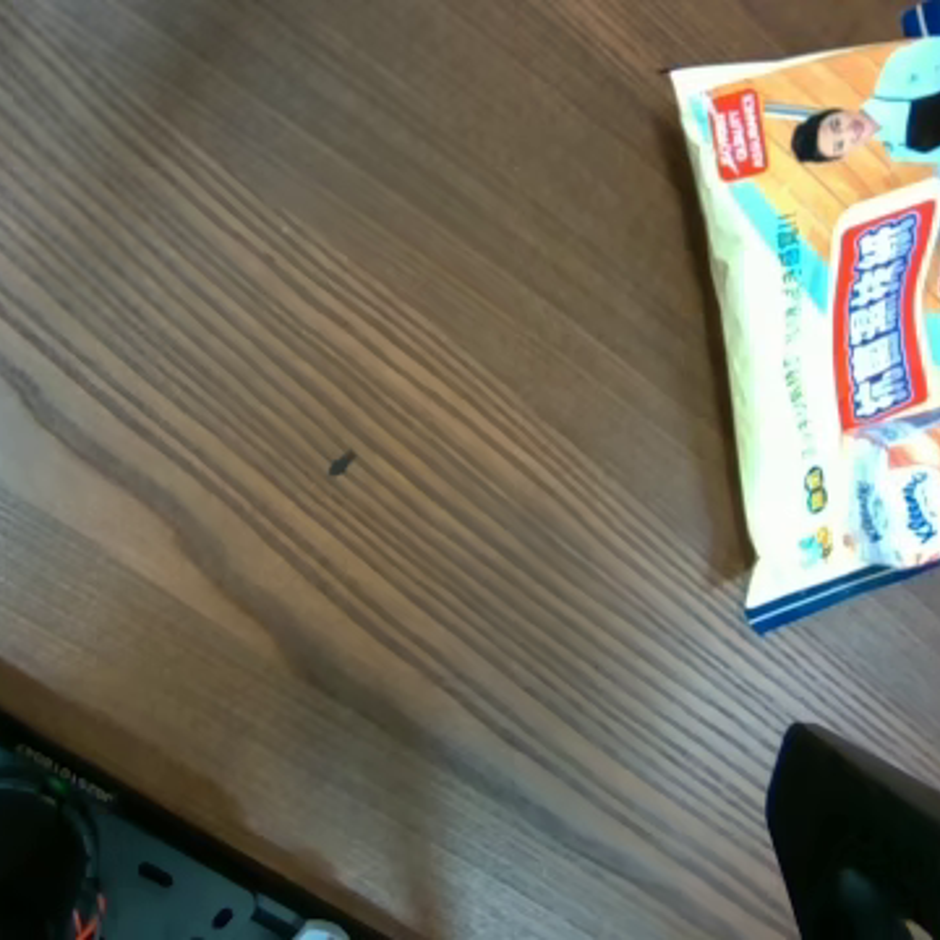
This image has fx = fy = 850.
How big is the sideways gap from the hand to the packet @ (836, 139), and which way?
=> 6.6 in right, more or less.
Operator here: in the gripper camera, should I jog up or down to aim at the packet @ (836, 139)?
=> That's a move up.
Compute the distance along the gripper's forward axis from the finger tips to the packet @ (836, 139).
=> Roughly 9.4 in.
